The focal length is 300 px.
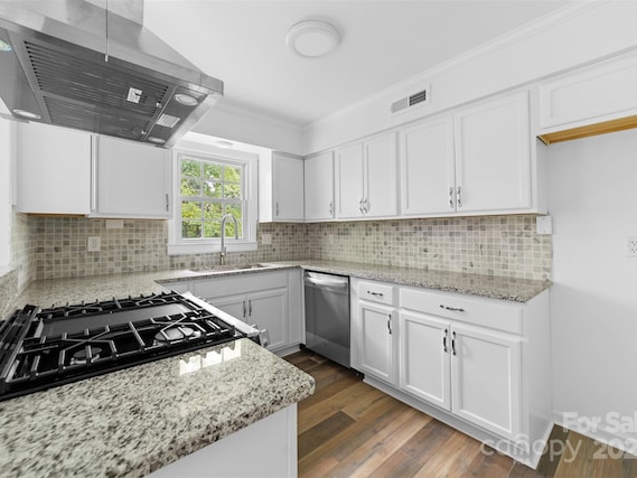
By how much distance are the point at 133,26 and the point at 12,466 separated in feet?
4.29

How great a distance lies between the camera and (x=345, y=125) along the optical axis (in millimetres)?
2926

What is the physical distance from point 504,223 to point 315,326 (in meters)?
1.82

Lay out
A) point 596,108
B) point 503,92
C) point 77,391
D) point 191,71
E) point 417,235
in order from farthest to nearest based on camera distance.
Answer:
point 417,235 → point 503,92 → point 596,108 → point 191,71 → point 77,391

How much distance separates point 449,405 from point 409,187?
1.56 meters

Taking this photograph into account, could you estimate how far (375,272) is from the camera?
2396 millimetres

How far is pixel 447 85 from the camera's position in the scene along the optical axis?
213 cm

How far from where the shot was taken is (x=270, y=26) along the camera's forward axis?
176cm

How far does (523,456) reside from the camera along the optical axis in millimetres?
1601

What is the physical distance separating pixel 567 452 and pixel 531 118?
76.3 inches

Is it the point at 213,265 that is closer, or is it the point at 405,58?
the point at 405,58

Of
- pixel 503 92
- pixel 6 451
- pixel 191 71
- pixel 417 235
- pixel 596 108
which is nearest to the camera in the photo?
pixel 6 451

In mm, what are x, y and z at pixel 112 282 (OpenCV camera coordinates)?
(-1417, 300, 2063)

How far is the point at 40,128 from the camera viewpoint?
71.6 inches

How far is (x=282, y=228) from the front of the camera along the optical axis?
12.0ft

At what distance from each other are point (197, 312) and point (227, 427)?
70 cm

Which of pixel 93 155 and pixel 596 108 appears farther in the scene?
pixel 93 155

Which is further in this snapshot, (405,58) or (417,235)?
(417,235)

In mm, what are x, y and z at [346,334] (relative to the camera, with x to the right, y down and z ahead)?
(239, 810, 2540)

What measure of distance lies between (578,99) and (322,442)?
2411mm

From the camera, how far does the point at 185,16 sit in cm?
166

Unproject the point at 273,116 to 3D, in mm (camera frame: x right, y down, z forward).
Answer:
(-464, -1267, 3104)

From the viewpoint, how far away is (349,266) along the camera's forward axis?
281 cm
